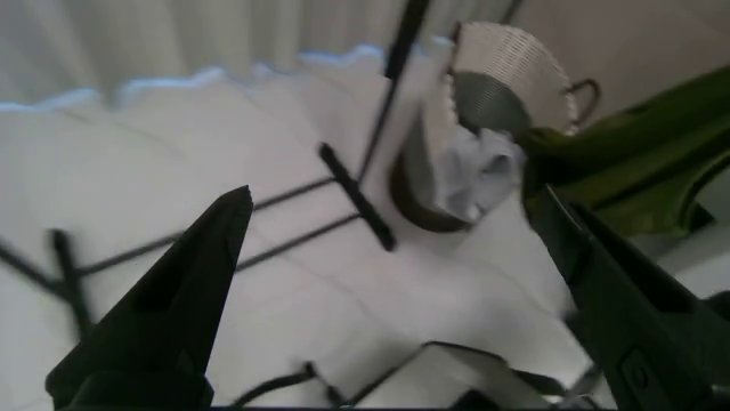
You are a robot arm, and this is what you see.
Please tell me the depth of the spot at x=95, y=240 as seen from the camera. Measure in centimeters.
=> 89.3
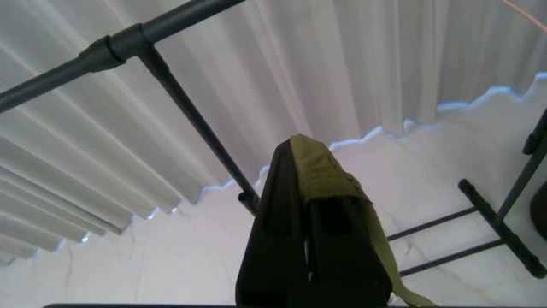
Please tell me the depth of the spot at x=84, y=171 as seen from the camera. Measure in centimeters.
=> 135.1
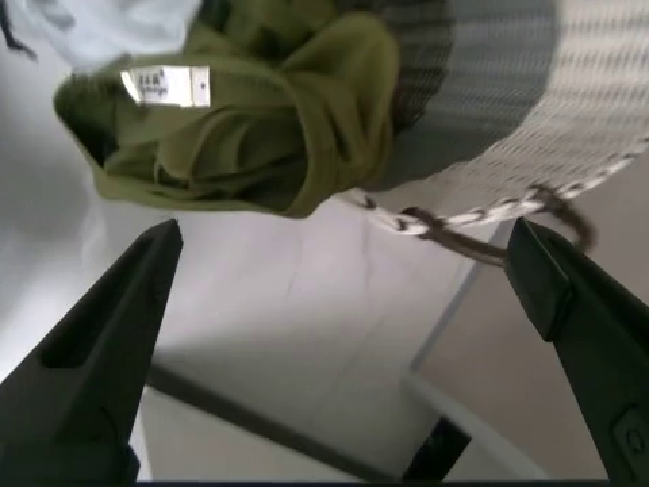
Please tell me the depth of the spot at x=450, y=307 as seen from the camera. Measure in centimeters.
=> 101.6
